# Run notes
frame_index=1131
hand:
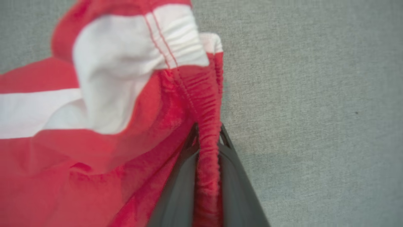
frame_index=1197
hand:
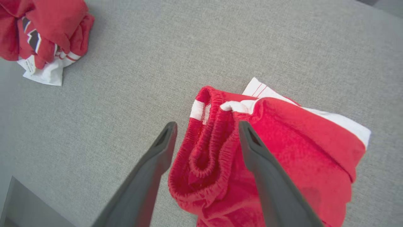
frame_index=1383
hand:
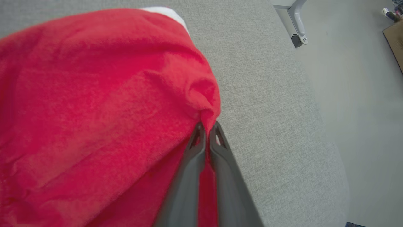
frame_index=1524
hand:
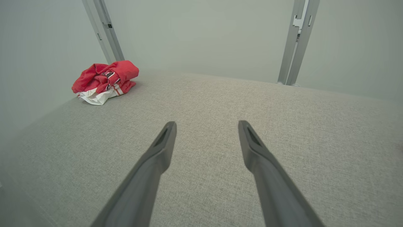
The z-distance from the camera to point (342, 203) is 176 mm.
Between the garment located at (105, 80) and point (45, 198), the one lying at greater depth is the garment located at (105, 80).
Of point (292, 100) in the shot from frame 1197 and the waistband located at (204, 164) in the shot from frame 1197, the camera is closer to the waistband located at (204, 164) in the shot from frame 1197.
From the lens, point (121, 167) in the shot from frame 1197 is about 215 mm away.
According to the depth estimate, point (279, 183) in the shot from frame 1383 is 181 mm from the camera.
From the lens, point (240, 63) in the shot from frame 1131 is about 133 mm away.
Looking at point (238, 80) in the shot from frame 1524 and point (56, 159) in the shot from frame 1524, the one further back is point (238, 80) in the shot from frame 1524.
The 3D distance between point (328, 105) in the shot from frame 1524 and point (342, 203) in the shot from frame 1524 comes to 222 mm.
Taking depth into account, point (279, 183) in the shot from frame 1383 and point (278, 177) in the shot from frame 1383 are 7 mm apart.
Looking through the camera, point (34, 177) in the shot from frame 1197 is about 252 mm away.
